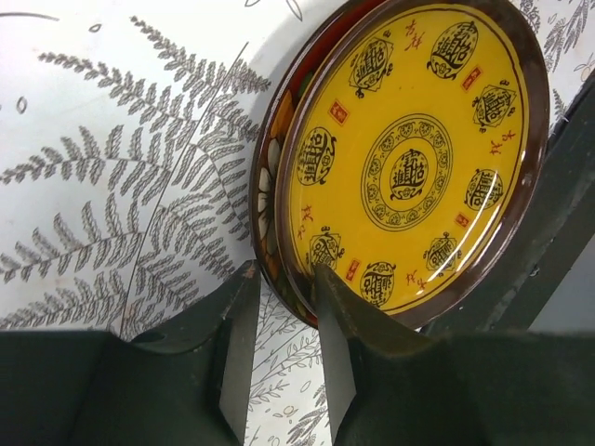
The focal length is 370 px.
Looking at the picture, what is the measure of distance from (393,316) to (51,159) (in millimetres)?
162

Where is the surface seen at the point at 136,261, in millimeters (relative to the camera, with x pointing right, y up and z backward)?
(-58, -13, -136)

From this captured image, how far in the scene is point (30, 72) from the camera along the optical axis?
10.3cm

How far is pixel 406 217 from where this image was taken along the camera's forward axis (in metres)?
0.17

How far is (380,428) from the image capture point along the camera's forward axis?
0.183 ft

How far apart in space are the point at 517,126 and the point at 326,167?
0.10m

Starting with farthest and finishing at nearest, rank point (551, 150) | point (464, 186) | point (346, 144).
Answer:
point (551, 150)
point (464, 186)
point (346, 144)

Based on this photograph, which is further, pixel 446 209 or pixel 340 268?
pixel 446 209

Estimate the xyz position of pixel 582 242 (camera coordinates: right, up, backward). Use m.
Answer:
(0.242, -0.013, -0.298)

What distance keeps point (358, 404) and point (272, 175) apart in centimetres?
8.5

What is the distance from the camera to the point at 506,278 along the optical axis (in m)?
0.26

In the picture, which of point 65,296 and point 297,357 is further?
point 297,357

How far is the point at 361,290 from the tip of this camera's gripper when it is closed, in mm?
44

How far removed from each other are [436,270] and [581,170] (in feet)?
0.53

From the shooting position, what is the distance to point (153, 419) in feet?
0.14

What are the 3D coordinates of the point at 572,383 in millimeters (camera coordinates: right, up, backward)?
(24, -14, -31)

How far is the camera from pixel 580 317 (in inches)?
13.91

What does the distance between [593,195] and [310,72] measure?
0.28m

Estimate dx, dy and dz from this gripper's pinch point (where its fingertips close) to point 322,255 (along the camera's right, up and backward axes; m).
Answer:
(0.015, 0.006, -0.007)

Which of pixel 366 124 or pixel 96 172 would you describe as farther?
pixel 366 124

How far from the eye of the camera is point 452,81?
0.15m

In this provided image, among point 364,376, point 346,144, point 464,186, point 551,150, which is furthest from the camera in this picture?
point 551,150

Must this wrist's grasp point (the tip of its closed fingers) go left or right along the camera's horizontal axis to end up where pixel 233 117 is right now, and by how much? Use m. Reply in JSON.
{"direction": "left", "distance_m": 0.019}

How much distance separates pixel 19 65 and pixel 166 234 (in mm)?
67

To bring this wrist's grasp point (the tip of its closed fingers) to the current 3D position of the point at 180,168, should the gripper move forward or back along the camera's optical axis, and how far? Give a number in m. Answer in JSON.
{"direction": "back", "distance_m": 0.018}

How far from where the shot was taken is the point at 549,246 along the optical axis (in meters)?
0.28

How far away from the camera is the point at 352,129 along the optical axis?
145 mm
